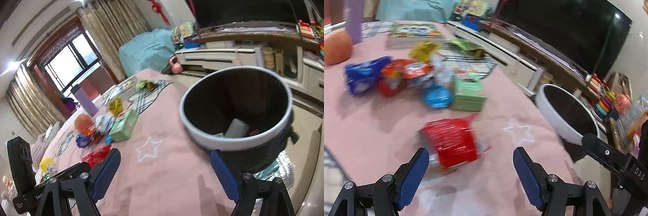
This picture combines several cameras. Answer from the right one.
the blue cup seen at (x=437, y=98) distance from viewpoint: 22.0 cm.
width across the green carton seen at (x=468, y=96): 4.8 cm.
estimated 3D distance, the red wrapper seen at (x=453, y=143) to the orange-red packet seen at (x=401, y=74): 12.3 cm.
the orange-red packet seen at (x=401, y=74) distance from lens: 18.3 cm.
